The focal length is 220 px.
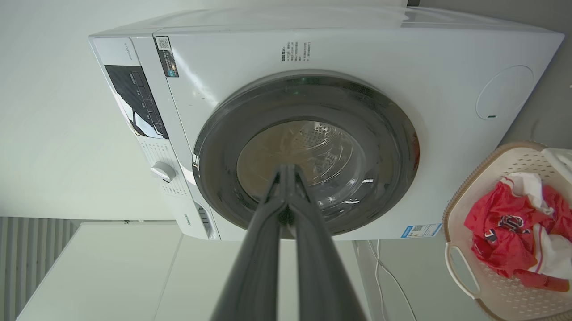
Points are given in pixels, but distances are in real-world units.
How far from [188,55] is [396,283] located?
1235 millimetres

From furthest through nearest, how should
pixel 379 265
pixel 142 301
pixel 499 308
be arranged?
pixel 379 265 → pixel 142 301 → pixel 499 308

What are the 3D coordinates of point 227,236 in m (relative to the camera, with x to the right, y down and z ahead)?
(-0.173, 0.241, 0.691)

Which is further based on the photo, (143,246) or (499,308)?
(143,246)

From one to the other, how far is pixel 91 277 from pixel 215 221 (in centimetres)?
107.3

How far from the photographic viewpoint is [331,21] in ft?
1.26

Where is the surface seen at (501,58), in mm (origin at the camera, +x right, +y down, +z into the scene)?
(379, -177, 364)

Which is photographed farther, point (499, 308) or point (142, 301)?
point (142, 301)

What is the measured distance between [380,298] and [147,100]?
1.45m

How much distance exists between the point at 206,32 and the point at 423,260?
3.297 ft

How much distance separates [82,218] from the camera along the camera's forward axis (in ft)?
4.81

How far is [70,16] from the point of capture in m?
0.72

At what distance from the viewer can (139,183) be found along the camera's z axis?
128.7 cm

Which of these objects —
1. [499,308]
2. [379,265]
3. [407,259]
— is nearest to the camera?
[499,308]

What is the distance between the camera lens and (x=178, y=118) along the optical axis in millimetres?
440

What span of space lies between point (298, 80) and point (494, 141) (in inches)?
18.68

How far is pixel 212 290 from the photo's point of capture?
1104 mm

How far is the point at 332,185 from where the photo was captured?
621mm

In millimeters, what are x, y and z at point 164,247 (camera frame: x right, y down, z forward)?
(-706, 522, 1314)

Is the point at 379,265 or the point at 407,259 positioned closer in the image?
the point at 407,259

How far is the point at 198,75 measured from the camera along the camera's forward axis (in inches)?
15.02

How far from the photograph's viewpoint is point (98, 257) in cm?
125.6

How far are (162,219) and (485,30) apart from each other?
5.703 ft
